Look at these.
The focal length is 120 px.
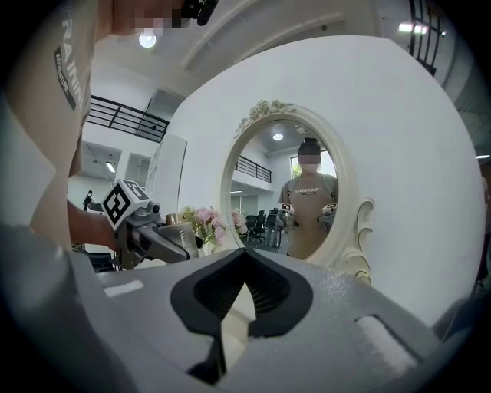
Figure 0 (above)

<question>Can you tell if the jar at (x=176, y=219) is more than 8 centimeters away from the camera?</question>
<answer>Yes</answer>
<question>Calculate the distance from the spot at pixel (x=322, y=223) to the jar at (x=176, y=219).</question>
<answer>It's about 34.3 centimeters.</answer>
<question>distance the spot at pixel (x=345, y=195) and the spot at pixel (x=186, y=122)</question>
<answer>The distance is about 178.3 centimeters.</answer>
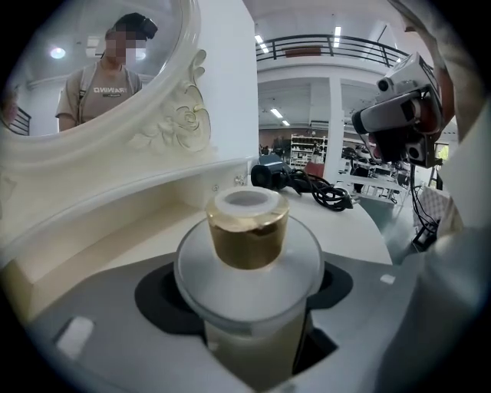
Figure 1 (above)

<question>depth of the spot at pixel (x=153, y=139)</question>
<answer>Around 18.3 centimeters.</answer>
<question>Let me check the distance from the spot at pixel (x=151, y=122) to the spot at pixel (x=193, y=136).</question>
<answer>Estimated: 10.4 centimeters.</answer>
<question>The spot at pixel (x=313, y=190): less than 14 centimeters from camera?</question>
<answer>No</answer>
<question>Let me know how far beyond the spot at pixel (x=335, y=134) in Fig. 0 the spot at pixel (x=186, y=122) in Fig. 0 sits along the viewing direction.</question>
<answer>About 108.8 centimeters.</answer>
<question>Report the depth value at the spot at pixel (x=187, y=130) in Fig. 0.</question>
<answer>123.5 centimeters or so.</answer>
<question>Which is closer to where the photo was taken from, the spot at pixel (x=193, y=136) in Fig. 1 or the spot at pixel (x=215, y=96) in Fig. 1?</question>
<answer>The spot at pixel (x=193, y=136) in Fig. 1.</answer>
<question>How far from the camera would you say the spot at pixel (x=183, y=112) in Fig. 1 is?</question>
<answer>Around 21.6 centimeters.</answer>
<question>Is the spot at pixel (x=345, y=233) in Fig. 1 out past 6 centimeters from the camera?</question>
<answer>Yes</answer>
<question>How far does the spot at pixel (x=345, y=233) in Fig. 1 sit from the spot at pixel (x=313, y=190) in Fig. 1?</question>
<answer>They're about 11.0 centimeters apart.</answer>
